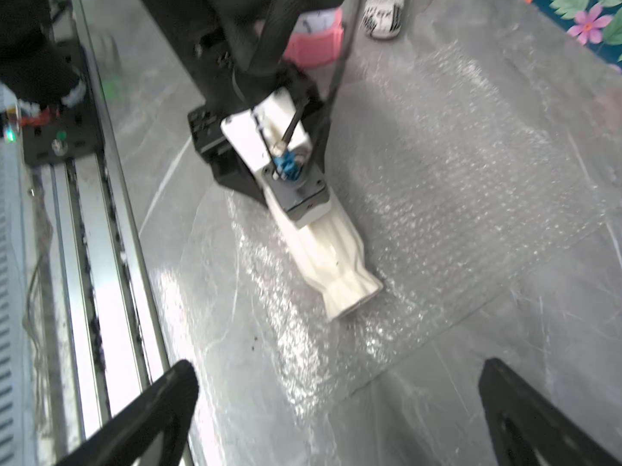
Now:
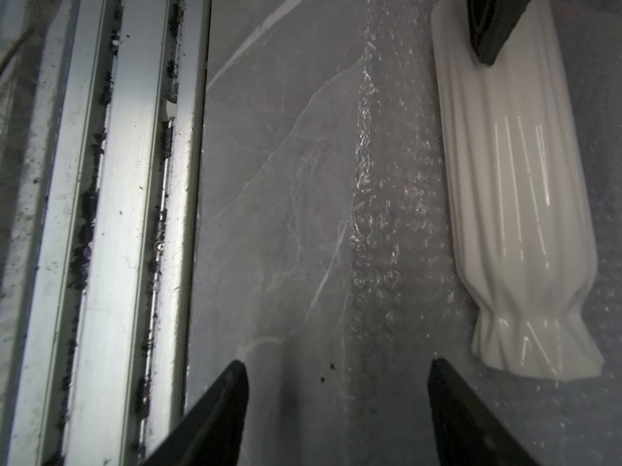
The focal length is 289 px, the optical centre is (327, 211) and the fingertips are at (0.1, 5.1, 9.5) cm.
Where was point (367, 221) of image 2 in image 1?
[251, 258]
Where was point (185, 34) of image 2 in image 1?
[119, 216]
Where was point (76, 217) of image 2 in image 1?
[90, 334]
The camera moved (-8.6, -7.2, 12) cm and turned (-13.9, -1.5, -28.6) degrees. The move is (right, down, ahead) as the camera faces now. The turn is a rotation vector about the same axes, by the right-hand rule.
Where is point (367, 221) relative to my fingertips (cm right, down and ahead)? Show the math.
In image 1: (251, 258)
Lens distortion: small
Without the rotation = (251, 258) rotated by (13.9, 1.5, 28.6) degrees = (262, 150)
Disparity in x = 262 − 367 = -105 px
Pixels from centre = 262 − 327 = -65 px
Depth = (focal length × move right − pixels from centre × move ahead) / disparity = (289 × (-8.6) − (-65) × 12) / (-105) = (-2485.4 − (-780)) / (-105) = -1705.4 / (-105) = 16.2 cm
Right of the camera = (x − centre x) × depth / focal length = (367 − 327) × 16.2 / 289 = 2.2 cm
Down from the camera = (y − centre y) × depth / focal length = (221 − 211) × 16.2 / 289 = 0.6 cm
From the fingertips = (right, down, depth) − fingertips = (2.2, 0.6, 16.2) − (0.1, 5.1, 9.5) = (2.1, -4.5, 6.7) cm
Between the fingers? no
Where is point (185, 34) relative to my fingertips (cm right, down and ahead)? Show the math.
In image 1: (119, 216)
Lens distortion: small
Without the rotation = (119, 216) rotated by (13.9, 1.5, 28.6) degrees = (158, 43)
Disparity in x = 158 − 185 = -27 px
Pixels from centre = 158 − 327 = -169 px
Depth = (focal length × move right − pixels from centre × move ahead) / disparity = (289 × (-8.6) − (-169) × 12) / (-27) = (-2485.4 − (-2028)) / (-27) = -457.4 / (-27) = 16.9 cm
Right of the camera ≈ -8.4 cm
Down from the camera ≈ -9.6 cm
From the fingertips = (right, down, depth) − fingertips = (-8.4, -9.6, 16.9) − (0.1, 5.1, 9.5) = (-8.5, -14.7, 7.4) cm
Between the fingers? no
